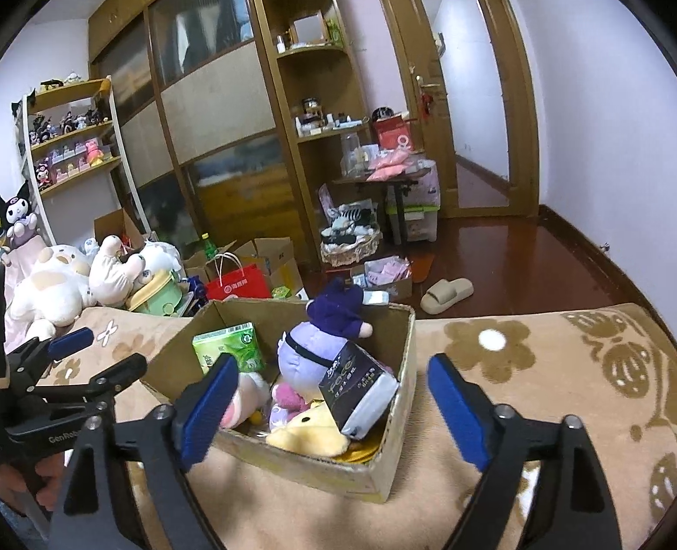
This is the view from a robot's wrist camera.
What's the camera's distance to the slipper seen at (x=448, y=293) in metres? Reply in plain English.

From where the picture was taken, the slipper seen at (x=448, y=293) is about 1.0 metres away.

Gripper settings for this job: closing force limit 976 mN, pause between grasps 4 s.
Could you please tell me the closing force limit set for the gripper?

The closing force limit is 976 mN.

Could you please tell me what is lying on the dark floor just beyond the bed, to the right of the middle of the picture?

Beige slippers

The slipper seen at (x=448, y=293) is how far from the black pack seen at (x=357, y=387) in metres? Reply in plain English.

The black pack seen at (x=357, y=387) and the slipper seen at (x=448, y=293) sit about 0.9 metres from each other.

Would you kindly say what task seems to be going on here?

Someone seems to be using hand-held grippers to handle soft toys and packets in a cardboard box.

What's the camera's distance to the surface at (x=253, y=164) in metres? Reply in plain English.

The surface at (x=253, y=164) sits 1.3 metres from the camera.

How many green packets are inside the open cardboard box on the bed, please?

There is one green packet in the box.

